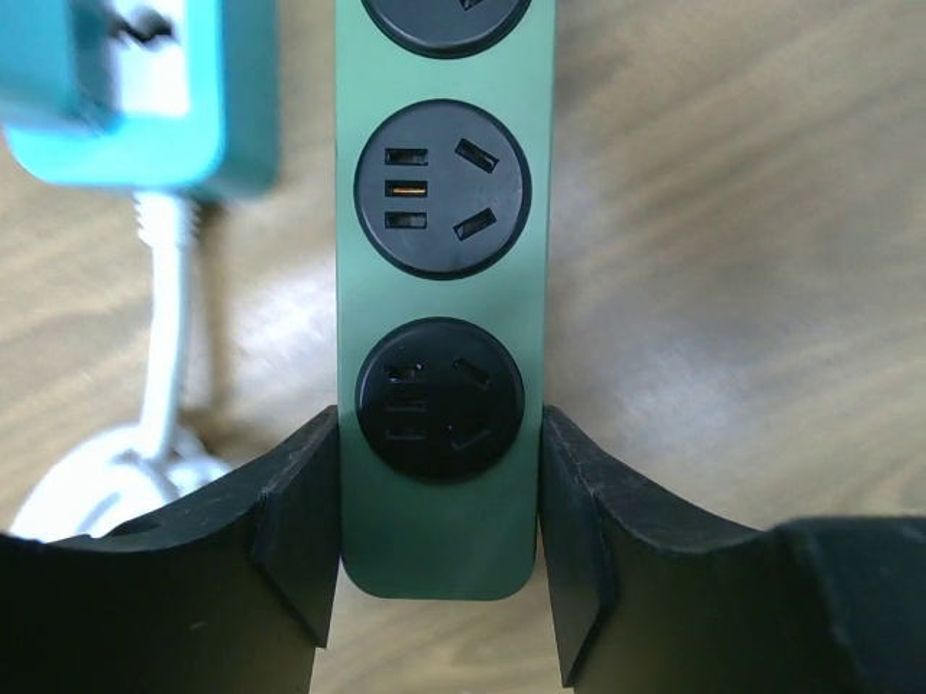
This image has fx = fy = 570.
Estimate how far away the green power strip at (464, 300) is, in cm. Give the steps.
Physical span ≈ 4.4 cm
Edges: (339, 300), (544, 300)
Span in the image = 544 − 339 = 205 px
Depth = focal length × physical span ÷ span in the image = 570 × 4.4 ÷ 205 = 12.2 cm
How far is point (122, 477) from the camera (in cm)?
13.3
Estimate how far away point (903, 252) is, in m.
0.140
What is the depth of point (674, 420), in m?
0.150
